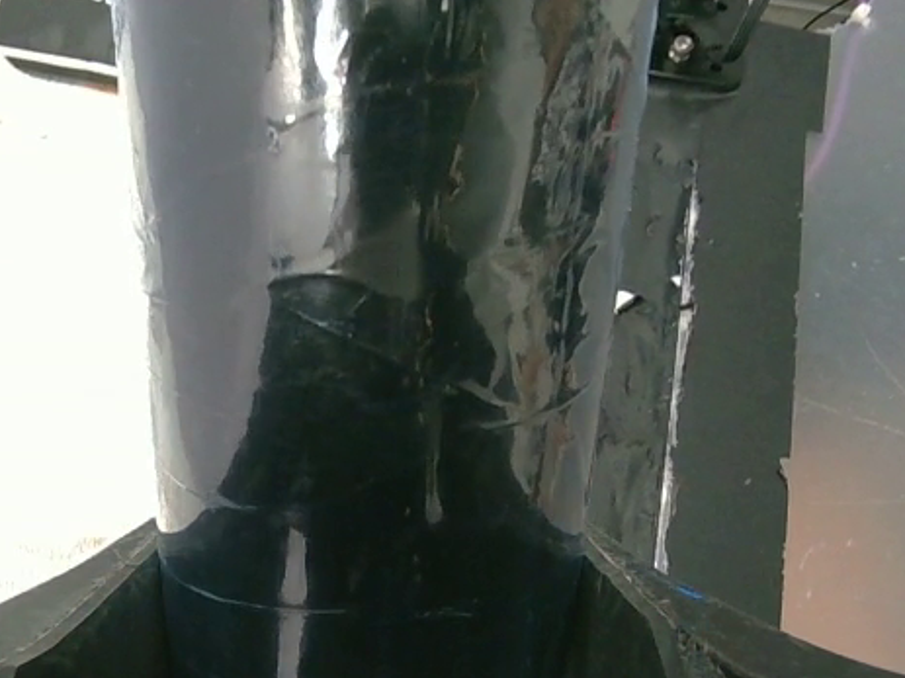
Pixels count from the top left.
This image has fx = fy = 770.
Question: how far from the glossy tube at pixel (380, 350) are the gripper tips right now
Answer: roughly 7.4 centimetres

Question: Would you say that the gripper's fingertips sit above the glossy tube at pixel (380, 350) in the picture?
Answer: no

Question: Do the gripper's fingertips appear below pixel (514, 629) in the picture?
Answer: no

